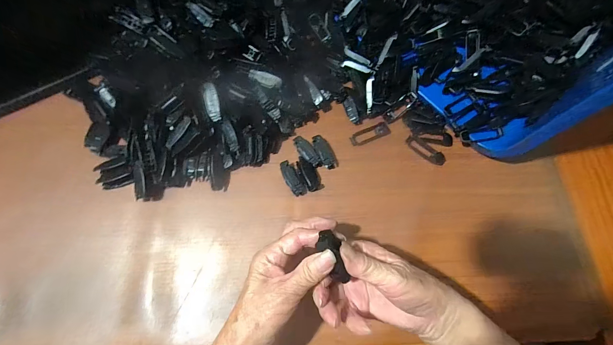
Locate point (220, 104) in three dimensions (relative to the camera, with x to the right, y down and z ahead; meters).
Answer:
(-0.112, -0.089, 0.366)

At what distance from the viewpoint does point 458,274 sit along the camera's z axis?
35.2 cm

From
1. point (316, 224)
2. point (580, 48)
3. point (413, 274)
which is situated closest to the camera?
point (413, 274)

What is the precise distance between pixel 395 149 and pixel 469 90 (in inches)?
5.37

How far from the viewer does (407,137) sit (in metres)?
0.407

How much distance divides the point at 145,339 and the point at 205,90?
0.306 meters

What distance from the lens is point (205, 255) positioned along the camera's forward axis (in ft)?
1.170

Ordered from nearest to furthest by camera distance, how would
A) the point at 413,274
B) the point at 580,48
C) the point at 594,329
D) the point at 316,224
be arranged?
1. the point at 413,274
2. the point at 316,224
3. the point at 594,329
4. the point at 580,48

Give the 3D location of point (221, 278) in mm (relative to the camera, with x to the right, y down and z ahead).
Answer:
(-105, 130, 346)

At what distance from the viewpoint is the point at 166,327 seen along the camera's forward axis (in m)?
0.328

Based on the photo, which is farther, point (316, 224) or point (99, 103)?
point (99, 103)

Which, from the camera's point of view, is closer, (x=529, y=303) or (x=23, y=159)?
(x=529, y=303)

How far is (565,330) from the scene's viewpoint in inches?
13.55

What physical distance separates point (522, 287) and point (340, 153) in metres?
0.292

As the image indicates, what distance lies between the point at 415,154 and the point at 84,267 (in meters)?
0.462

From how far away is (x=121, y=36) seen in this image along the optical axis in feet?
1.303

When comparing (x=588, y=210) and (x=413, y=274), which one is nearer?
(x=413, y=274)

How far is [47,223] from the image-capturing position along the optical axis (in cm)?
37.4

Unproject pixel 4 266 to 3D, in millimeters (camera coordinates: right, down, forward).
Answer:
(-376, 117, 350)

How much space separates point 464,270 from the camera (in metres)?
0.357

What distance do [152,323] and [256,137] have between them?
258 mm

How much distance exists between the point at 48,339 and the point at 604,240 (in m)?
0.696

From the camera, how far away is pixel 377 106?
1.328ft
